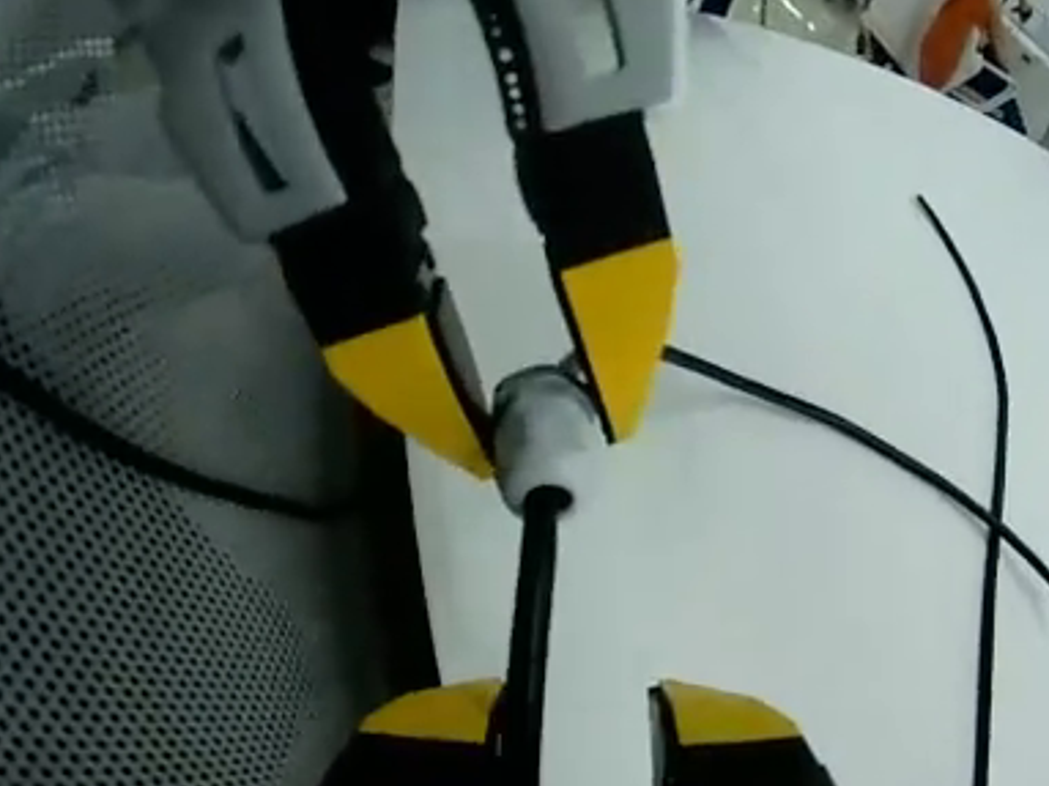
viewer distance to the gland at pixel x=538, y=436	11 centimetres
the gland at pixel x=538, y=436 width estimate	2 centimetres
